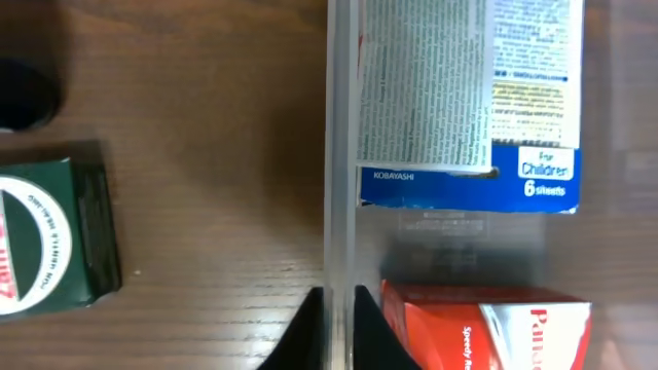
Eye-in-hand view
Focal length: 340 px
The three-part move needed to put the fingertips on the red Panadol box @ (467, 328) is 5.3 cm right, 3.3 cm down and 1.9 cm forward.
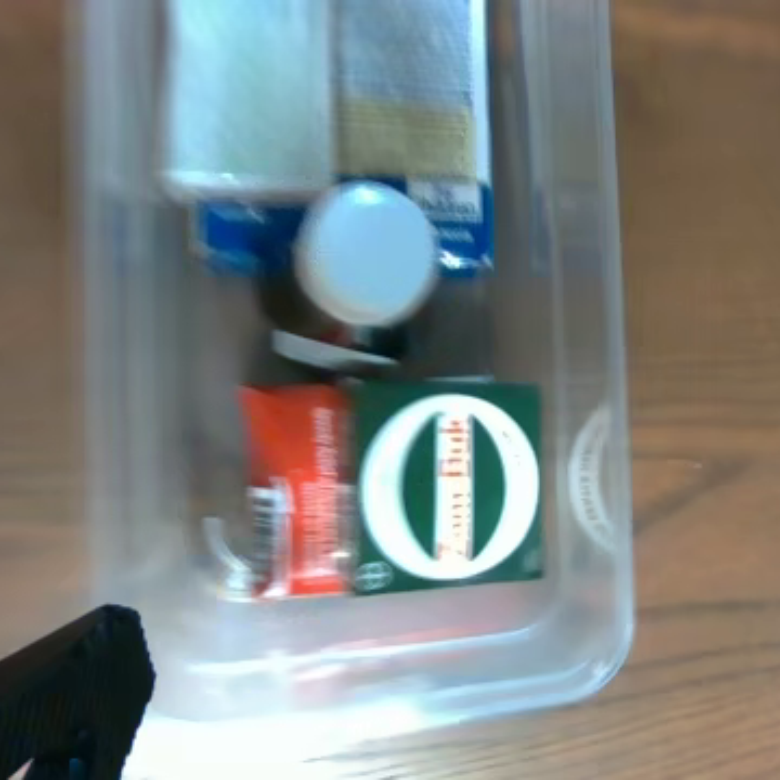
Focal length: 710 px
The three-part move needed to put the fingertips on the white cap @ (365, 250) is 2.1 cm left, 3.2 cm up and 8.3 cm forward.
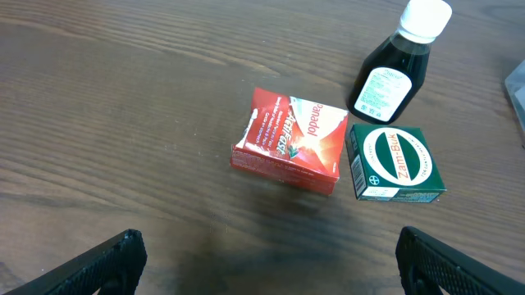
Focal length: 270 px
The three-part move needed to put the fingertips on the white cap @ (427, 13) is 11.6 cm right, 7.6 cm up and 13.9 cm forward.
